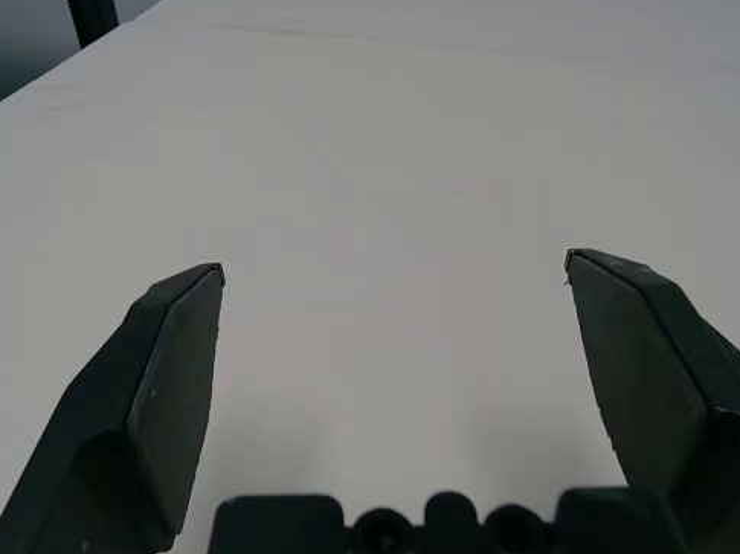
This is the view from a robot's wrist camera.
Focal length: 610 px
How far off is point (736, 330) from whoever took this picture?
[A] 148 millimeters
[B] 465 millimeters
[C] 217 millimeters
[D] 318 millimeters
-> [C]
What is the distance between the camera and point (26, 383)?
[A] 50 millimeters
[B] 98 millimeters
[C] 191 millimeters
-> [C]
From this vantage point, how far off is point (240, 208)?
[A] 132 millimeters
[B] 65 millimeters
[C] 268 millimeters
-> [C]
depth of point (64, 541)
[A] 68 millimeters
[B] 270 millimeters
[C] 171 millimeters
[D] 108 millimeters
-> [A]
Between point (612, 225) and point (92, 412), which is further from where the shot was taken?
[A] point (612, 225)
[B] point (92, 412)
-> [A]
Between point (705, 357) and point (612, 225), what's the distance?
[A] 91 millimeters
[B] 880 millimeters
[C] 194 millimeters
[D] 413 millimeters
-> [C]
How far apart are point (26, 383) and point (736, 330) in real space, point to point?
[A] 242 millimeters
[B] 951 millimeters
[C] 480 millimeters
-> [A]
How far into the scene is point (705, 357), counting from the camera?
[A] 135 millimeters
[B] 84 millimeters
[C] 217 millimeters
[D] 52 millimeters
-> [B]
